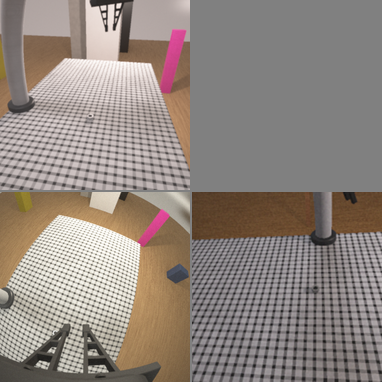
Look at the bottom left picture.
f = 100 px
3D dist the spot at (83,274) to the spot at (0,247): 152 centimetres
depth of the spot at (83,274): 42 centimetres
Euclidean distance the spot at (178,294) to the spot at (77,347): 183 centimetres
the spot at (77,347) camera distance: 33 centimetres
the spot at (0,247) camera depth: 97 centimetres
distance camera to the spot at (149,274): 132 centimetres
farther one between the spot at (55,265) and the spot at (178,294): the spot at (178,294)
